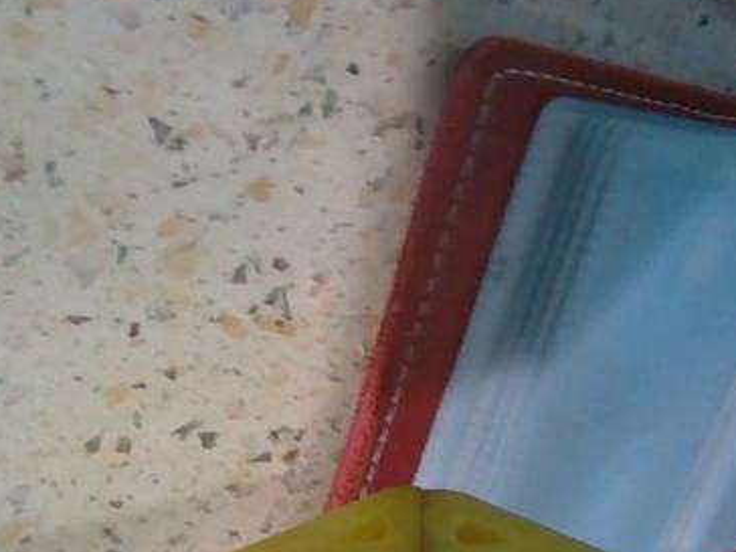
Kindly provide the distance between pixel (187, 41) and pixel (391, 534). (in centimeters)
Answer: 5.1 centimeters
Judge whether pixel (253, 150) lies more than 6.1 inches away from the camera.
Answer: nope
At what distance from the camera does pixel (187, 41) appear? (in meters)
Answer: 0.071 meters
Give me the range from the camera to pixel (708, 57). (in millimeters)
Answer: 110 millimeters
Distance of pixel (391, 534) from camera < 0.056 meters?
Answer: nope
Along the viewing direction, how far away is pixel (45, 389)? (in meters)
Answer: 0.080 meters
